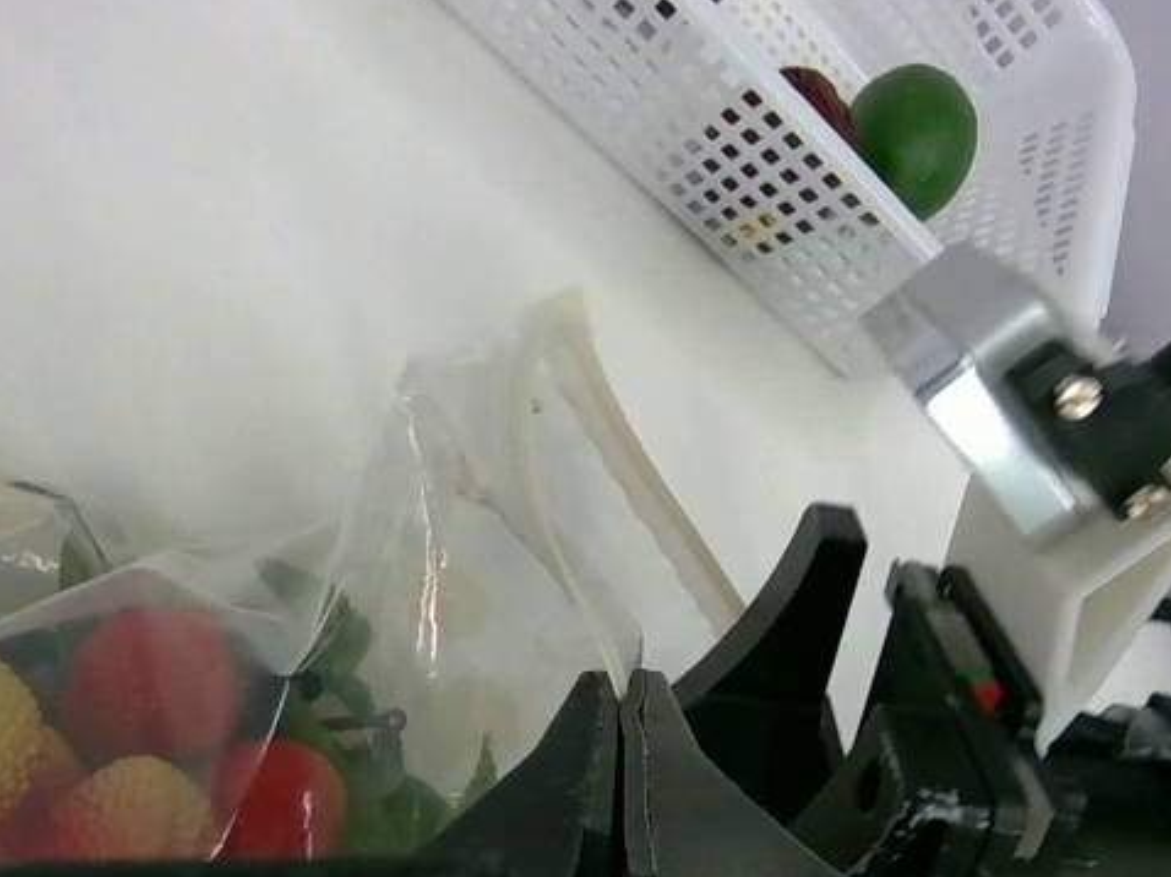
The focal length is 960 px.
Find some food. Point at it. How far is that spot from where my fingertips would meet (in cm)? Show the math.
Where the fingertips would meet: at (621, 698), depth ~ 14.9 cm
Food: at (914, 121), depth ~ 44.8 cm
Forward = object depth - fingertip depth = 44.8 - 14.9 = 29.9 cm
Right of the fingertips ~ 14.0 cm
Down from the fingertips ~ -23.3 cm
Distance = sqrt(forward**2 + right**2 + down**2) = sqrt(29.9**2 + 14.0**2 + (-23.3)**2) = 40.4 cm
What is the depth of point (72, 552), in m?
0.254
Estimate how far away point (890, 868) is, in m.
0.137
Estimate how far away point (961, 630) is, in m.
0.171
